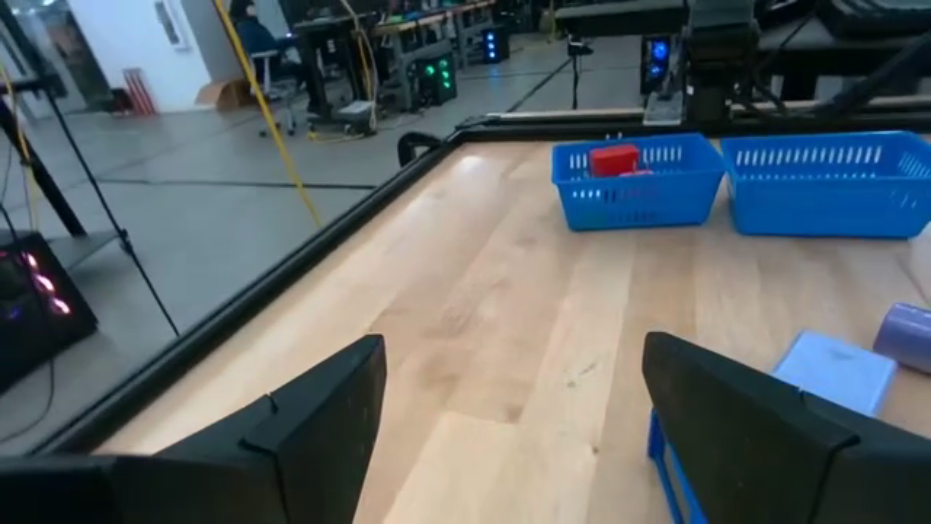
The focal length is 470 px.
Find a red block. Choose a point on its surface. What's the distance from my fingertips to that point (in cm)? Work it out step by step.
Where the fingertips would meet: pixel (513, 349), depth: about 11.0 cm
Red block: pixel (613, 159), depth: about 46.4 cm
Forward = object depth - fingertip depth = 46.4 - 11.0 = 35.4 cm
Right of the fingertips: about 13.1 cm
Down from the fingertips: about -12.5 cm
Total distance = sqrt(forward^2 + right^2 + down^2) = sqrt(35.4^2 + 13.1^2 + (-12.5)^2) = 39.8 cm
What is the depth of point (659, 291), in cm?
35.9
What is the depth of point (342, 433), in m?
0.079
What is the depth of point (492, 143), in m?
0.740
